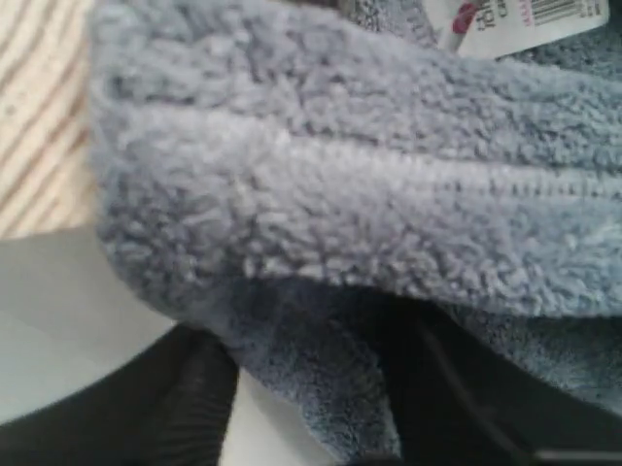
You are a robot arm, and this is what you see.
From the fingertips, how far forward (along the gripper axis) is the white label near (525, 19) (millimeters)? About 38 mm.
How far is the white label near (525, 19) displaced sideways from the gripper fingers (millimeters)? Right 56 mm.
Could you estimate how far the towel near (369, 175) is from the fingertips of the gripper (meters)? About 0.064 m.
